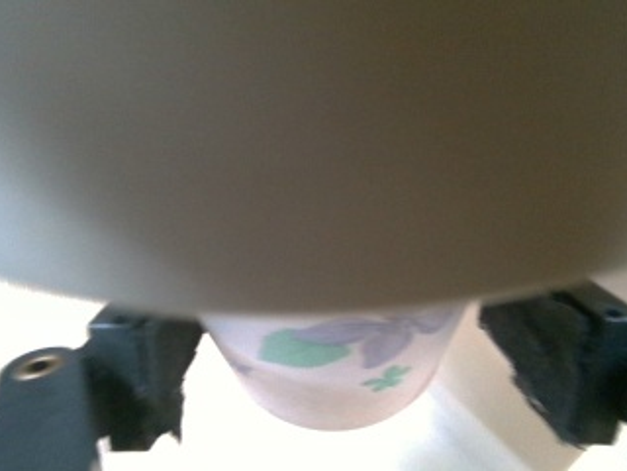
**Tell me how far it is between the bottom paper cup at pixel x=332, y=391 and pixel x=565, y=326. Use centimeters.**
Roughly 4.2 centimeters in a straight line.

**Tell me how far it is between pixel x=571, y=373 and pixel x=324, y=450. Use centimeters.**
Roughly 13.2 centimeters in a straight line.

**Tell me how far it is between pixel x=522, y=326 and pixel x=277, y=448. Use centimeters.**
Roughly 13.3 centimeters in a straight line.

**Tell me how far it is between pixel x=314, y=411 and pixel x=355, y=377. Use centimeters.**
Roughly 1.6 centimeters in a straight line.

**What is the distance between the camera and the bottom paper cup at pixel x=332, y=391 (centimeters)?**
About 7.8 centimeters from the camera.

